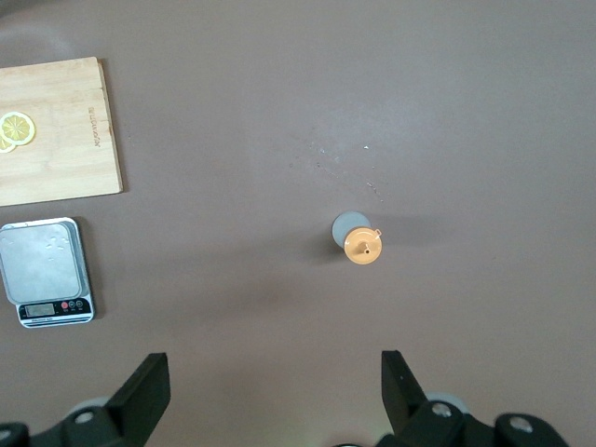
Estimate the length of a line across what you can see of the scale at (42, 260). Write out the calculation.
Actual span ~ 20.1 cm
Edges: (34, 222), (54, 325)
Span in the image = sqrt((54 - 34)**2 + (325 - 222)**2) = 105 px
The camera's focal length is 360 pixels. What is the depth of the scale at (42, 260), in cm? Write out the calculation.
Distance from the camera = focal length * actual span / span in the image = 360 * 20.1 / 105 = 68.9 cm
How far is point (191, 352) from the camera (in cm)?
71.1
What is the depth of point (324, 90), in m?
0.64
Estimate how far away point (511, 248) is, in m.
0.67
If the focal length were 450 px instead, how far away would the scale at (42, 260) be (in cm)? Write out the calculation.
Distance from the camera = focal length * actual span / span in the image = 450 * 20.1 / 105 = 86.1 cm
